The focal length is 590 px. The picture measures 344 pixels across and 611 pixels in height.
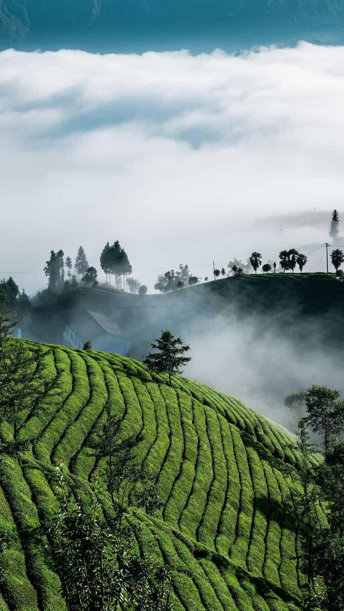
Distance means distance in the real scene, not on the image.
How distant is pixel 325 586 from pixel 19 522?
28.2 m

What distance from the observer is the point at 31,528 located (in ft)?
133

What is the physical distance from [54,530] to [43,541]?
1930 cm

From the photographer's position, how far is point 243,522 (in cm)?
6374

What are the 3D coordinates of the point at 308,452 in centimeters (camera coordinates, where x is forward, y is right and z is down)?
(5941, 1368, 1489)

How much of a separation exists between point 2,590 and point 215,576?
1968 centimetres

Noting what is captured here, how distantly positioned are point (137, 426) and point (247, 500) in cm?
1605

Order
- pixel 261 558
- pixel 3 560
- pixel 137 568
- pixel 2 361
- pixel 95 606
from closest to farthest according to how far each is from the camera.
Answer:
pixel 95 606
pixel 137 568
pixel 3 560
pixel 261 558
pixel 2 361

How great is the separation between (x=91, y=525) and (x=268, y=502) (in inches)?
2088

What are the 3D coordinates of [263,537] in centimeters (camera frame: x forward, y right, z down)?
(6286, 976, 2491)

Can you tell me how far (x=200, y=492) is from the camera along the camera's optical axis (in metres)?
65.7

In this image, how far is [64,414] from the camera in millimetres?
68799

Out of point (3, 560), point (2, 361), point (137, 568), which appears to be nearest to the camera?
point (137, 568)

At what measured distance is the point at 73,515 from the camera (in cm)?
2224

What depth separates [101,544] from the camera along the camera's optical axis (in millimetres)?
21891

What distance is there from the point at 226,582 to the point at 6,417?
74.9 ft

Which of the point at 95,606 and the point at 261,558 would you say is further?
the point at 261,558

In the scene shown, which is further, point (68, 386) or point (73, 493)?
point (68, 386)

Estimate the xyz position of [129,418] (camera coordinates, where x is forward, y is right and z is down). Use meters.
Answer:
(75.12, -5.46, 14.63)

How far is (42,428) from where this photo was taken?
63755 mm

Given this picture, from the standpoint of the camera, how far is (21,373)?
222ft

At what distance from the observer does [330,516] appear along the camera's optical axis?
60110 millimetres
